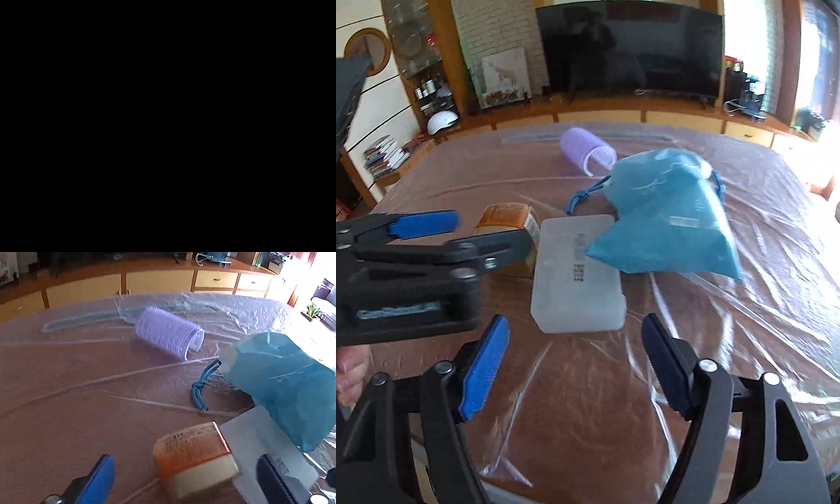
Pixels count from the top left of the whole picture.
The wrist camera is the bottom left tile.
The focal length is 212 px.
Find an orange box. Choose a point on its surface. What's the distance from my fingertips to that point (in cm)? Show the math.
Where the fingertips would meet: pixel (183, 460), depth ~ 13.1 cm
Orange box: pixel (195, 461), depth ~ 10.5 cm
Forward = object depth - fingertip depth = 10.5 - 13.1 = -2.6 cm
Right of the fingertips ~ 0.6 cm
Down from the fingertips ~ -0.6 cm
Distance = sqrt(forward**2 + right**2 + down**2) = sqrt((-2.6)**2 + 0.6**2 + (-0.6)**2) = 2.7 cm
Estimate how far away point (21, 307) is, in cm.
100.7
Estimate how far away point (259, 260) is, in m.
1.822
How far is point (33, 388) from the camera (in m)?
0.167
